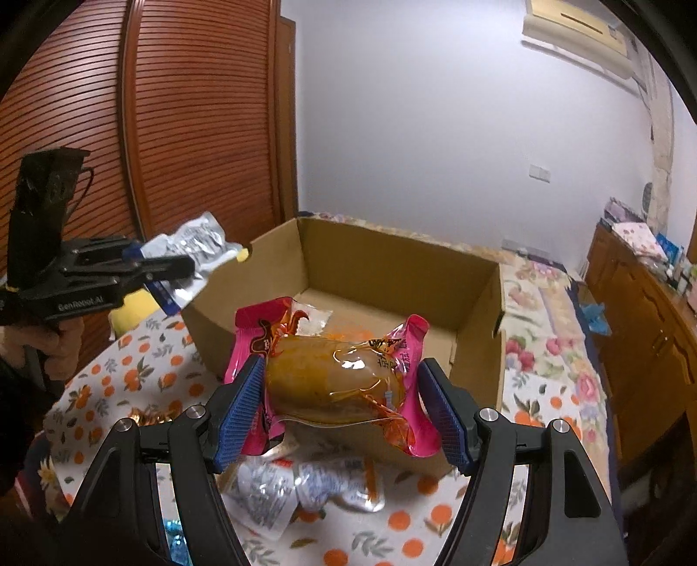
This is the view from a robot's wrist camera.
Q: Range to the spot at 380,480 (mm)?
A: 200
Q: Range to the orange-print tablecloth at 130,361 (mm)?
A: 296
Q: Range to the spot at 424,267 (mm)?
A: 343
